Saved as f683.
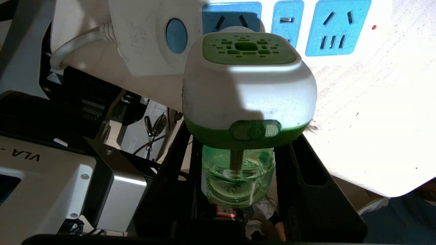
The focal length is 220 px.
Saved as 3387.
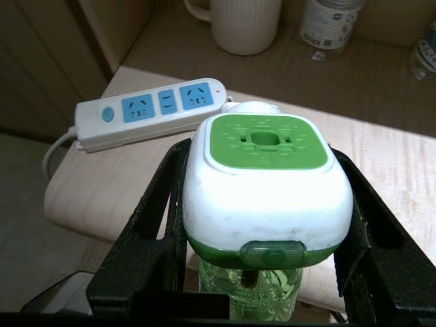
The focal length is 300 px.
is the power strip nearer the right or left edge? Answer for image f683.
Right

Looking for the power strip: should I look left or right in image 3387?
Left

